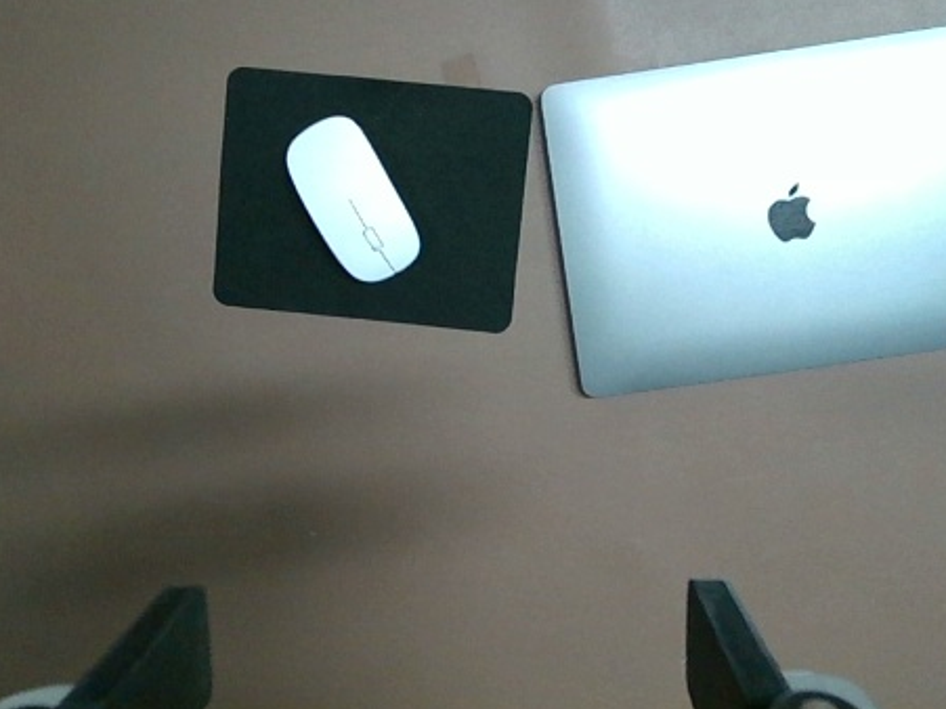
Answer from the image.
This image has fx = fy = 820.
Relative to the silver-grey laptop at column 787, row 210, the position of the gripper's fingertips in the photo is lower.
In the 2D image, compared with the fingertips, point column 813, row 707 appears lower.
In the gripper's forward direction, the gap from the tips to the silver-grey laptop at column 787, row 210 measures 38.4 cm.
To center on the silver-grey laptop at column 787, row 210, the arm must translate right.
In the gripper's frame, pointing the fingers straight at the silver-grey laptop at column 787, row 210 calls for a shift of 19.8 cm to the right and 8.4 cm up.
